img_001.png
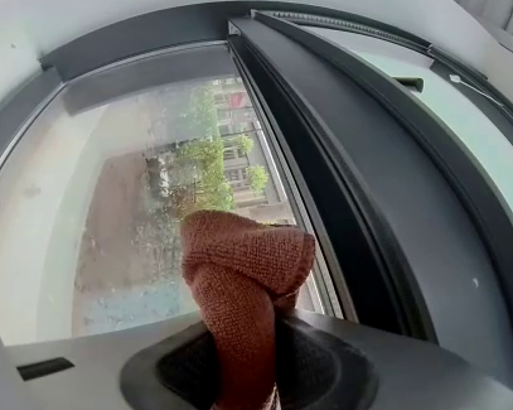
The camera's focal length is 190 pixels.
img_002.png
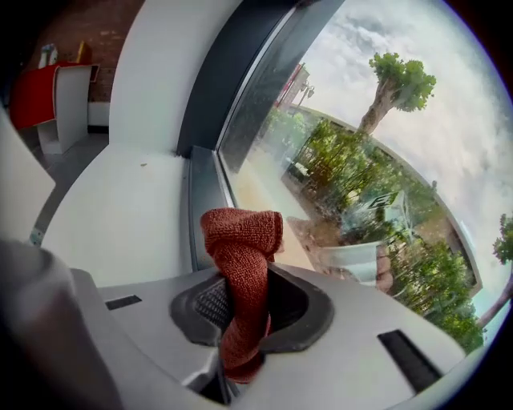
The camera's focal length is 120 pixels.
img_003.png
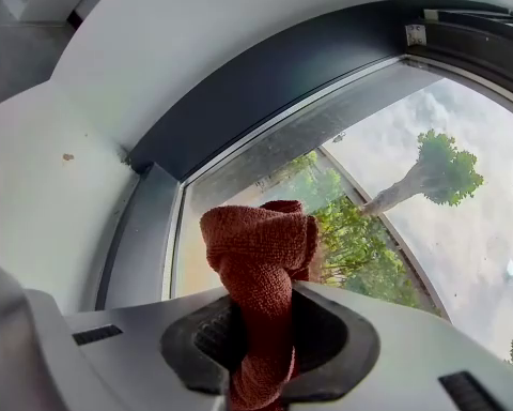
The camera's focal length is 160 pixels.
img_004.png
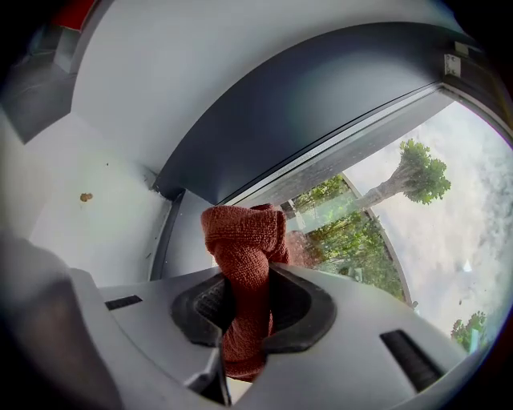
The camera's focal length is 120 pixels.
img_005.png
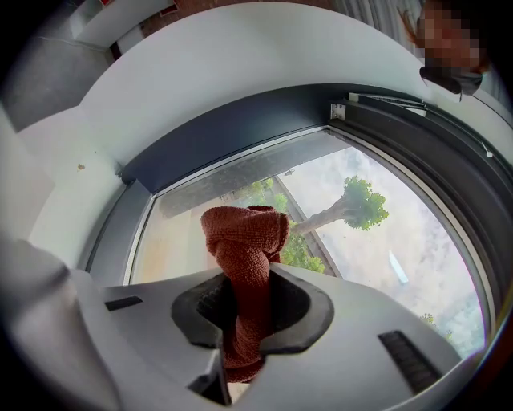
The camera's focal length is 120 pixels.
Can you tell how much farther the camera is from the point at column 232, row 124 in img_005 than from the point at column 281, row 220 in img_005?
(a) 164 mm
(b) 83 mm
a
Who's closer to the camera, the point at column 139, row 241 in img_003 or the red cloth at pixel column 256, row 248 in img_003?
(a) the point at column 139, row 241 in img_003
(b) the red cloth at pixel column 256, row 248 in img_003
b
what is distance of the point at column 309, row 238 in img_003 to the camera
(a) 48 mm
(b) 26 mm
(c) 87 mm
c
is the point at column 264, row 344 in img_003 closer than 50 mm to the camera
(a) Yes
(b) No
b
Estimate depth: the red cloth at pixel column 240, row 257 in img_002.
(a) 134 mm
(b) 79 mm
b
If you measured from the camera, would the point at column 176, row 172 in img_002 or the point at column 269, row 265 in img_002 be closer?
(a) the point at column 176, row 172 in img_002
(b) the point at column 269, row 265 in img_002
b
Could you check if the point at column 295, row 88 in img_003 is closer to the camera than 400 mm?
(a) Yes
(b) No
a
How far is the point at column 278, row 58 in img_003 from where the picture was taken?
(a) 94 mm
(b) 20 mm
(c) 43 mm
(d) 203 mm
d
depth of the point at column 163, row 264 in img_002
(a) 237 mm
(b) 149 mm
b
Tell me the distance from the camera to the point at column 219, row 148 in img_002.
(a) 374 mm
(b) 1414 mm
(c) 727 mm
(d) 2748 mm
a
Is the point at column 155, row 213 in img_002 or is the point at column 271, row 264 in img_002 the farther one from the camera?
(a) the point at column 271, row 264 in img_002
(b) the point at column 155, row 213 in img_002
b
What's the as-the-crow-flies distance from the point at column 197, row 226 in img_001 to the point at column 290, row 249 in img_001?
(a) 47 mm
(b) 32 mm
a
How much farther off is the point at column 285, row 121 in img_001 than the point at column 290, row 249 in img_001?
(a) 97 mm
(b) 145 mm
a
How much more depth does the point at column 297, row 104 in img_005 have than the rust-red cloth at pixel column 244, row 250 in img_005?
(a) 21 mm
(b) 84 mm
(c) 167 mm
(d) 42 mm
c
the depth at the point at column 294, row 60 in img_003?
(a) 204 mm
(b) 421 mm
a
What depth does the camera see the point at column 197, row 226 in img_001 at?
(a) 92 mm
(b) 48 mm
a
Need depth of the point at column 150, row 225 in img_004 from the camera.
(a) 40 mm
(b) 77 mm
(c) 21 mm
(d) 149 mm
d
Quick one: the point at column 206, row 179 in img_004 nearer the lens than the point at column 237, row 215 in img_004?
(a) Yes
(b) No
b
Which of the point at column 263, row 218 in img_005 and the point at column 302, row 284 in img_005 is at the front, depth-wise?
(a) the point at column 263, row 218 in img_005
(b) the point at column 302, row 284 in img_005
b
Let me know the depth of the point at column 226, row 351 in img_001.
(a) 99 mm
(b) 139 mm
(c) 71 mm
c
